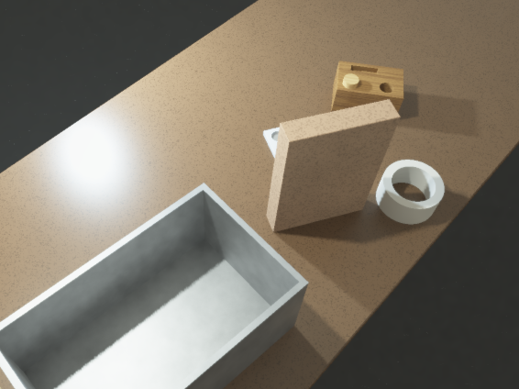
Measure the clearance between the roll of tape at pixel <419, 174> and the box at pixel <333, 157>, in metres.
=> 0.032
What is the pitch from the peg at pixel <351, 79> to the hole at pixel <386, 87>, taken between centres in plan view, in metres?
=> 0.070
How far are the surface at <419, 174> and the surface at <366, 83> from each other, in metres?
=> 0.213
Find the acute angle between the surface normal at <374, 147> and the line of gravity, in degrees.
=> 90
